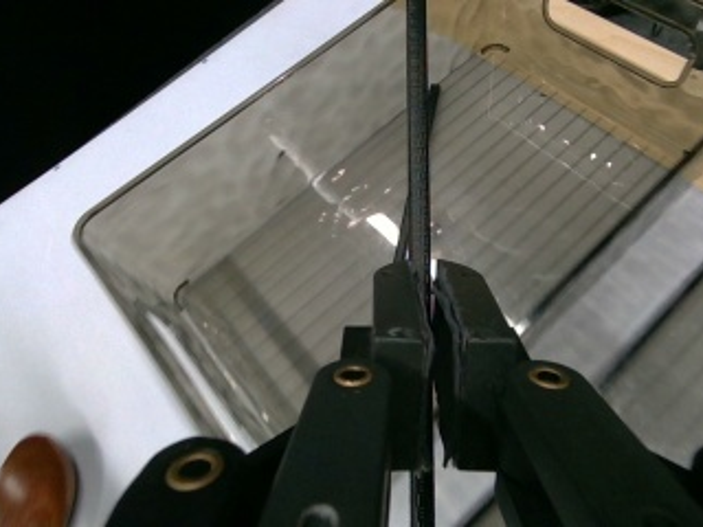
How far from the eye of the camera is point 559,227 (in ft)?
0.782

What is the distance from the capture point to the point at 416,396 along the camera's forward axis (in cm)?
7.4

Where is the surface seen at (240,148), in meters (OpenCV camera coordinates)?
(-0.053, -0.055, 0.231)

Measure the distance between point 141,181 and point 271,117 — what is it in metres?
0.066

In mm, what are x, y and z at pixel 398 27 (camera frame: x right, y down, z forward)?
(25, -123, 246)

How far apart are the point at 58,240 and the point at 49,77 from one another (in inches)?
7.66

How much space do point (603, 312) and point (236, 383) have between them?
180 mm

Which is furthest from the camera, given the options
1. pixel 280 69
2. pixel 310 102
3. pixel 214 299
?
pixel 280 69

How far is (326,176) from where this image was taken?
0.923 ft

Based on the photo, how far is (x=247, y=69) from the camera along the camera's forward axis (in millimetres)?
340

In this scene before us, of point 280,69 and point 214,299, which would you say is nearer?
point 214,299

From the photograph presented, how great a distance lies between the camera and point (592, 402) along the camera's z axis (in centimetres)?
6.2

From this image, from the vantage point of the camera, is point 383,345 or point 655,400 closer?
point 383,345

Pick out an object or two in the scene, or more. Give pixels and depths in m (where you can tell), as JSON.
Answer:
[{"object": "bin", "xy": [130, 231], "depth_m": 0.220}, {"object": "chopstick", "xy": [416, 132]}]

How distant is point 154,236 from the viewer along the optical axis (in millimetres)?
232

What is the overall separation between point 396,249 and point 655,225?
5.12 inches

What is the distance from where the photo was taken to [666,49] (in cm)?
21.9

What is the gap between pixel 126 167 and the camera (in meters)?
0.321
